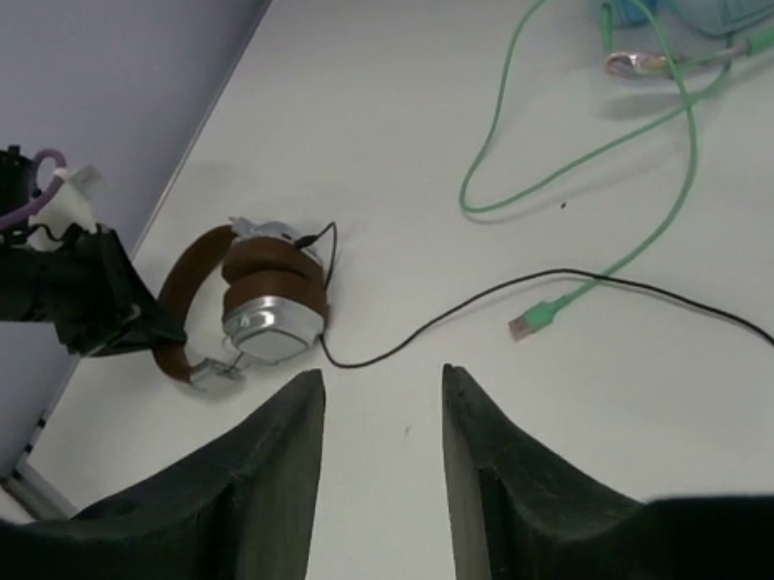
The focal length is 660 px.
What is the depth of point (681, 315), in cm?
38.0
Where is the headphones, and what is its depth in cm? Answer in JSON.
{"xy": [274, 319], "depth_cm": 48.2}
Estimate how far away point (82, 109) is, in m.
0.72
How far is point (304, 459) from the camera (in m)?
0.12
